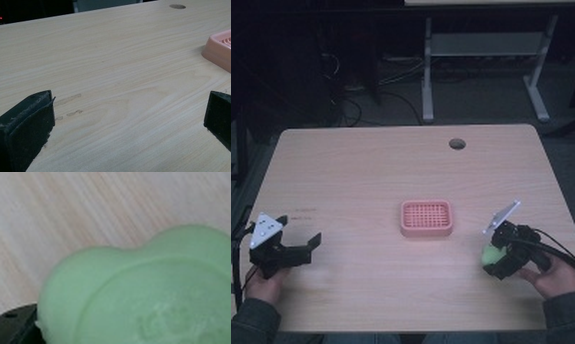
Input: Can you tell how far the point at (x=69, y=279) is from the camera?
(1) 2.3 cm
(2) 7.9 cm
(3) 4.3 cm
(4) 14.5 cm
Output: (2)
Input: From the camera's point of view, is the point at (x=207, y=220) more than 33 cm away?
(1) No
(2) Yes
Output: (1)
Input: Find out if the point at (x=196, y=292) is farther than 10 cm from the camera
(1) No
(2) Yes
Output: (1)
